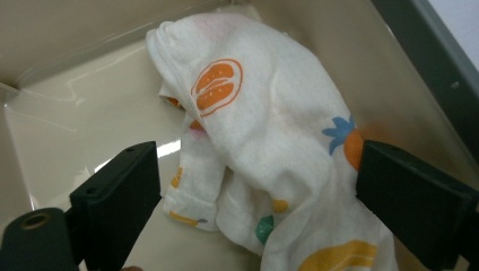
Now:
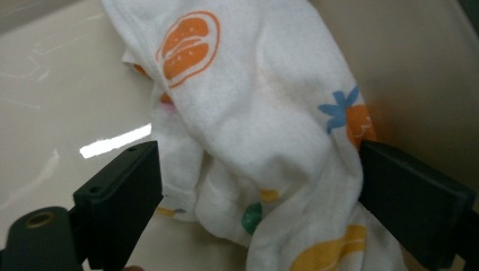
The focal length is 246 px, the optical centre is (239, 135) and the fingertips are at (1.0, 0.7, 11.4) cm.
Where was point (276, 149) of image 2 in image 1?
[285, 166]
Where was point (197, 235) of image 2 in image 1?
[218, 244]
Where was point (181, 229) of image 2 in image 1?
[204, 238]
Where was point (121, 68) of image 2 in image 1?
[156, 100]
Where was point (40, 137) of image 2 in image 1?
[73, 156]
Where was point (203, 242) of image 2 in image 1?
[223, 250]
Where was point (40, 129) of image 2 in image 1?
[74, 149]
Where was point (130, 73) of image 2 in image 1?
[163, 105]
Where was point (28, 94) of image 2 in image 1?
[67, 119]
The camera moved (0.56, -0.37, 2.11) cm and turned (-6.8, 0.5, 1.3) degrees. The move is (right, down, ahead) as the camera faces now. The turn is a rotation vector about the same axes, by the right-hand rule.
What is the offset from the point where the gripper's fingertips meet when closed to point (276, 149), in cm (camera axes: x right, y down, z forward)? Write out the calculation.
In image 1: (285, 166)
Lens distortion: small
Corrected for the turn = (285, 166) rotated by (6.8, -0.5, -1.3) degrees = (283, 136)
Disparity in y = 136 - 149 = -13 px
Pixels from centre = 136 - 135 = 1 px
Depth = (focal length * move down - pixels from centre * move ahead) / disparity = (246 * (-0.37) - 1 * 2.11) / (-13) = (-91.02 - 2.11) / (-13) = -93.13 / (-13) = 7.2 cm
Right of the camera = (x - centre x) * depth / focal length = (276 - 239) * 7.2 / 246 = 1.1 cm
Down from the camera = (y - centre y) * depth / focal length = (149 - 135) * 7.2 / 246 = 0.4 cm
Offset = (right, down, depth) - fingertips = (1.1, 0.4, 7.2) - (1.0, 0.7, 11.4) = (0.1, -0.3, -4.2) cm
Between the fingers? maybe
